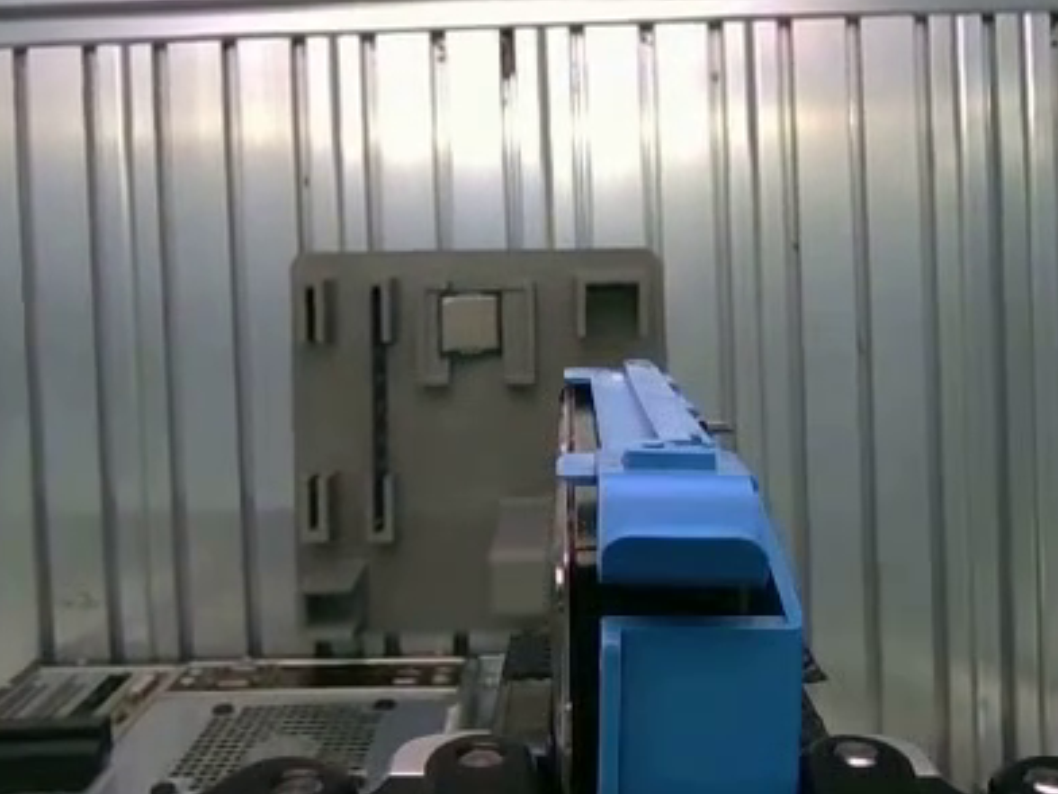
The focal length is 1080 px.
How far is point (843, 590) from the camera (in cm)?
62.1
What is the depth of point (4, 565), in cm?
61.4
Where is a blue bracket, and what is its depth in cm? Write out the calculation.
Pixel: (697, 690)
Opposite edges: (600, 630), (799, 610)
Apparent size = sqrt((799 - 600)^2 + (630 - 610)^2) = 200 px
Physical size: about 2.1 cm
Distance = focal length * physical size / apparent size = 1080 * 2.1 / 200 = 11.3 cm
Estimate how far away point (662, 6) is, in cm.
61.5
